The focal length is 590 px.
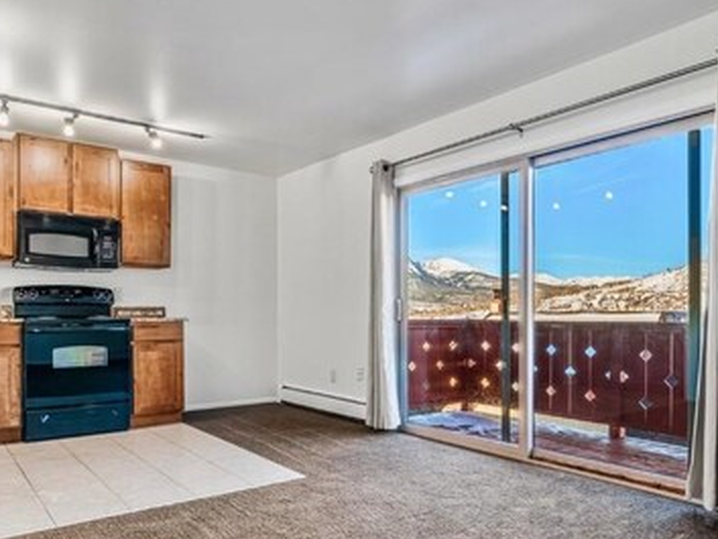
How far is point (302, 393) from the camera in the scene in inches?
241

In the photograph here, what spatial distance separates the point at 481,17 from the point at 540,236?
5.01 feet

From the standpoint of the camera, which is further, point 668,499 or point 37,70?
point 37,70

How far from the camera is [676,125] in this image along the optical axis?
3.38 metres

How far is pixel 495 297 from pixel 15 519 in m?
3.32

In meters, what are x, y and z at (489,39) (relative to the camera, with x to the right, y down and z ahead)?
(0.72, -1.27, 3.44)

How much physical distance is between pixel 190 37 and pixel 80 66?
859mm

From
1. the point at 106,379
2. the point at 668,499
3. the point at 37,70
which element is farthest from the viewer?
the point at 106,379

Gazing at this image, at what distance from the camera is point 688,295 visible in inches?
131

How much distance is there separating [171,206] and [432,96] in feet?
9.68

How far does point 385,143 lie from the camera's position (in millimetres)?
5298

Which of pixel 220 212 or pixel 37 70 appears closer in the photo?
pixel 37 70

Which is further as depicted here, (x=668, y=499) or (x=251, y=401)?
(x=251, y=401)

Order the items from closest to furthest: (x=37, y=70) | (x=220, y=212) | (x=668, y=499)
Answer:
(x=668, y=499) < (x=37, y=70) < (x=220, y=212)

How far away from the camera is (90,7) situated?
3.02 meters

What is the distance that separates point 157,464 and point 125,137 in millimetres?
2934

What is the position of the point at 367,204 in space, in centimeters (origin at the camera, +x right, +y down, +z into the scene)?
(7, -58, 544)

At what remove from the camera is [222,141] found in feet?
17.6

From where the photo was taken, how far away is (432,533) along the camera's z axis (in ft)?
8.56

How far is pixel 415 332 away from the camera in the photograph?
5.07 meters

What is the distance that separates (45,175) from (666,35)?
456 centimetres

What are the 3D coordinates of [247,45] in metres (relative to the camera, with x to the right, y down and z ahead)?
(-0.65, -1.27, 3.48)

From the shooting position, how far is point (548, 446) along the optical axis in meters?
3.95
